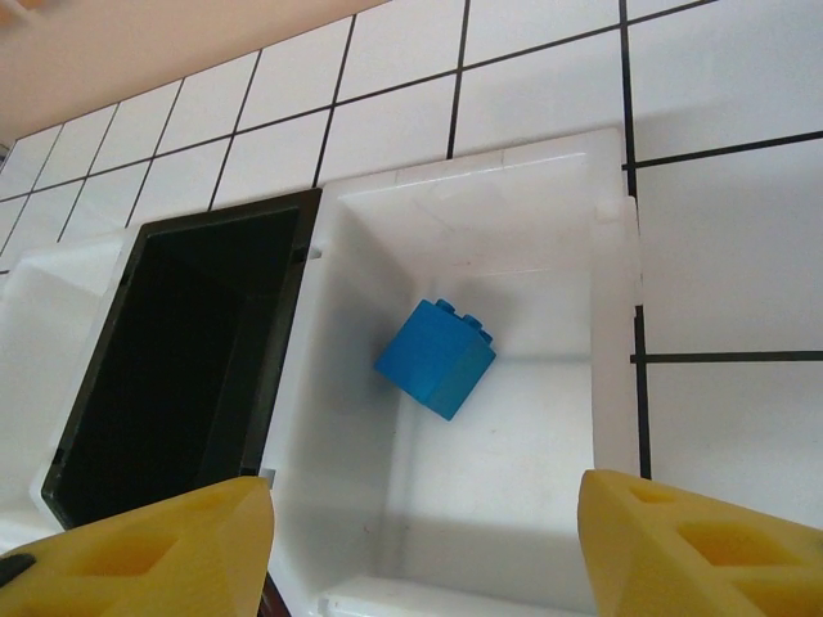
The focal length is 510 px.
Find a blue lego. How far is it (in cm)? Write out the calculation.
Pixel: (439, 356)
Edges: (410, 395), (467, 315)
Size in the image = √((467 - 410)² + (395 - 315)²) = 98 px
Physical size ≈ 4.3 cm
Distance = focal length · physical size / size in the image = 510 · 4.3 / 98 = 22.4 cm
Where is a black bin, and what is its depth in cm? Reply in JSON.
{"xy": [170, 417], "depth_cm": 27.1}
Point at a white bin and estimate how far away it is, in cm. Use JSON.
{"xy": [413, 513], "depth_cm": 22.6}
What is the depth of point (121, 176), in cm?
47.4
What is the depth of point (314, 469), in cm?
18.6
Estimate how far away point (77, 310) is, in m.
0.346
